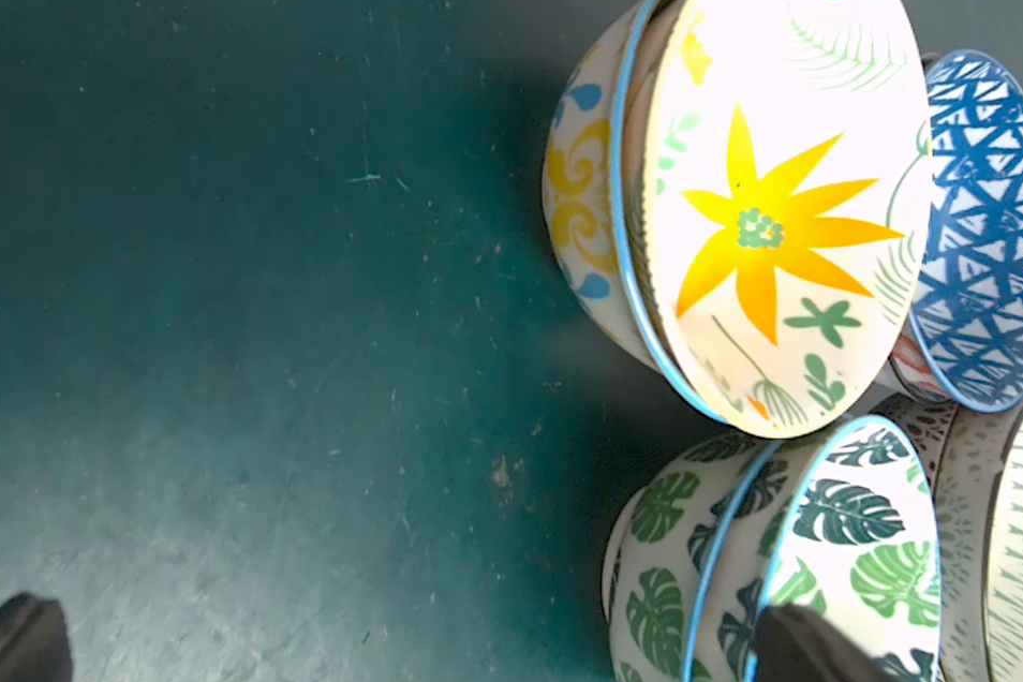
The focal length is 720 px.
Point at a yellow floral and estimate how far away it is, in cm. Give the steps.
Position in the image: (775, 221)
Opposite edges: (758, 327), (815, 146)
Size in pixels = √((815 - 758)² + (327 - 146)²) = 190 px
Actual size ≈ 5.6 cm
Distance = focal length × actual size / size in pixels = 720 × 5.6 / 190 = 21.2 cm
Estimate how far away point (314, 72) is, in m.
0.171
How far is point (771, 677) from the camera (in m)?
0.094
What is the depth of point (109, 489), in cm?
14.5
